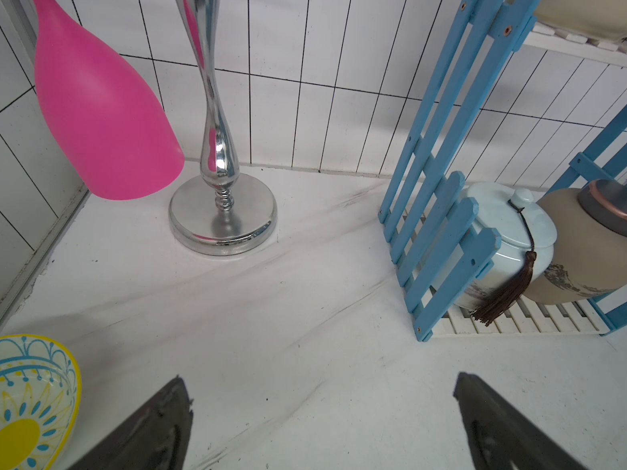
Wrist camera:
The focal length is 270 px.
Query: Tell me the distance between the camera and pixel (507, 429).
Result: 6.7 centimetres
Query: Which object has the greater depth, pixel (545, 132) or pixel (302, 298)?
Result: pixel (545, 132)
Query: What's the z-distance of pixel (442, 294) from the camera?
Result: 26.8 centimetres
Query: How far off is pixel (349, 240) from whoever took this picture?
Result: 40.5 centimetres
